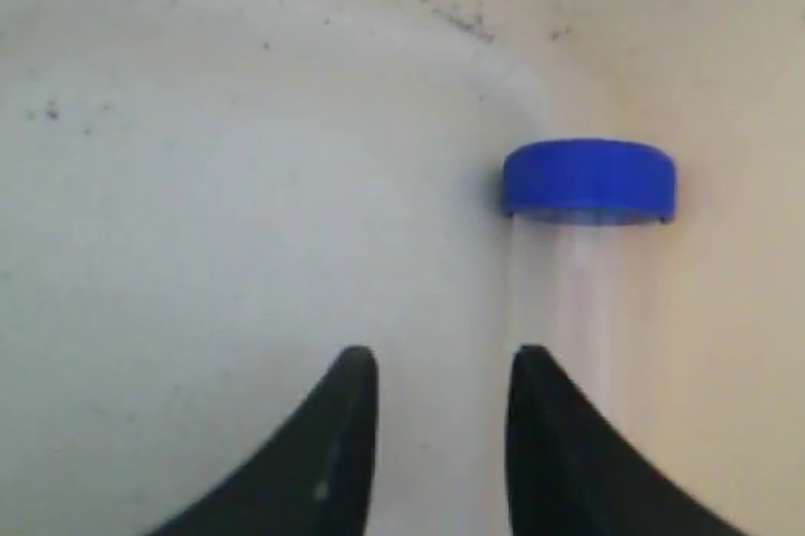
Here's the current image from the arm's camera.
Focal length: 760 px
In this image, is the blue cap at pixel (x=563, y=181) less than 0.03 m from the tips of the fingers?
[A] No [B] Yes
A
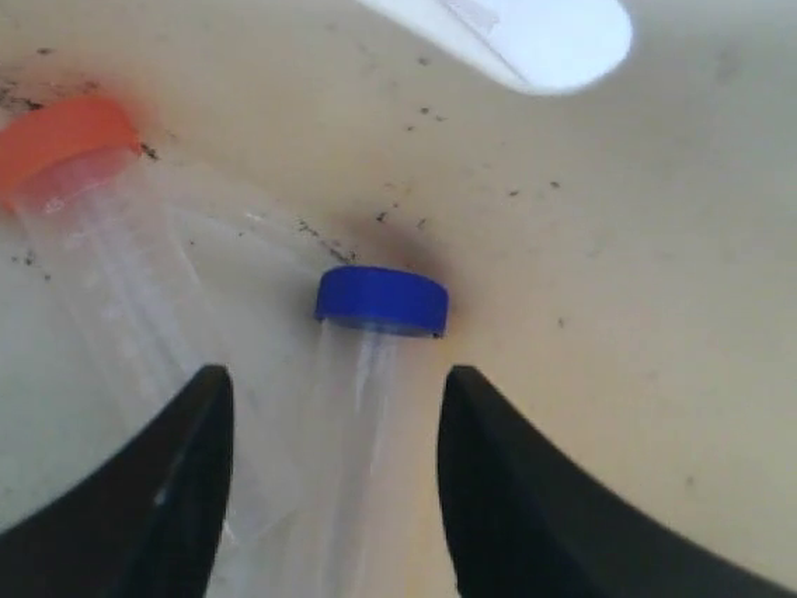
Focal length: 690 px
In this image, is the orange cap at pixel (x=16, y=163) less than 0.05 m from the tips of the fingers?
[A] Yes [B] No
B
